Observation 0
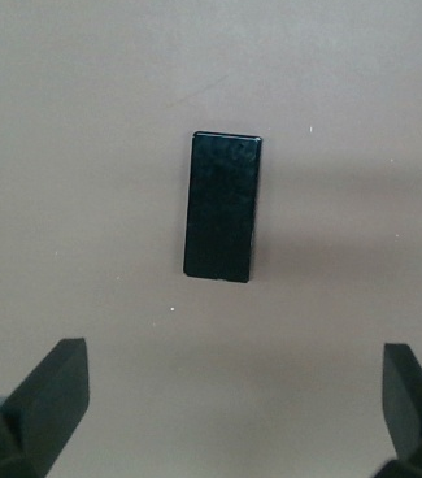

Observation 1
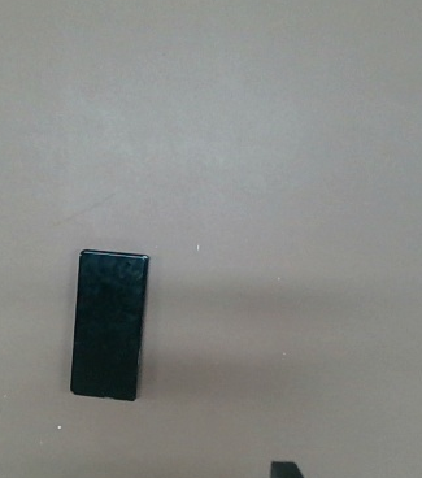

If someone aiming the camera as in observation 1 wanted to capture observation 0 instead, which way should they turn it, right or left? left
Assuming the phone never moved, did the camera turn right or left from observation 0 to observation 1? right
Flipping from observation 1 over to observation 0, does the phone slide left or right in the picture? right
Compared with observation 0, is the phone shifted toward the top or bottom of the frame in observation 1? bottom
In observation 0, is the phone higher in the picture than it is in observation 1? yes
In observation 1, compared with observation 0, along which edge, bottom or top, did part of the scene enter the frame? top
